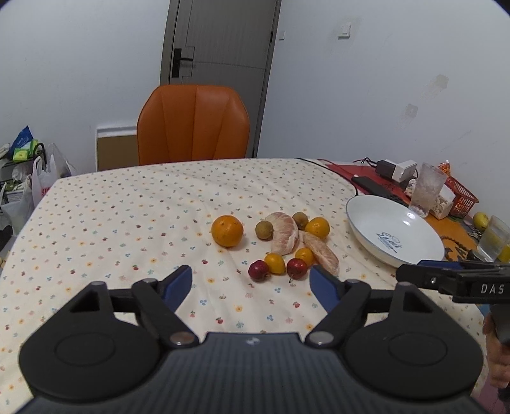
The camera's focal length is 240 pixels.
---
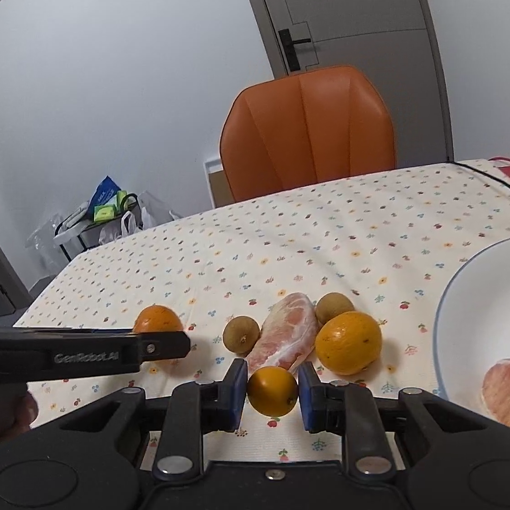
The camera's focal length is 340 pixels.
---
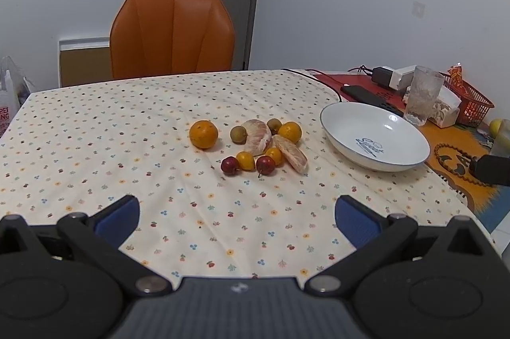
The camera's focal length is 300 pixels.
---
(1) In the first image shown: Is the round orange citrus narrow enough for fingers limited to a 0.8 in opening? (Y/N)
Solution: N
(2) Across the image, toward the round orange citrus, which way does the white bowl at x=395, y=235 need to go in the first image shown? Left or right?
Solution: left
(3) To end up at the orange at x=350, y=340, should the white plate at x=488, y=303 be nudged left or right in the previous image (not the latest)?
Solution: left
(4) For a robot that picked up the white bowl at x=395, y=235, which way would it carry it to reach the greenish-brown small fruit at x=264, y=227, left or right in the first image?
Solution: left
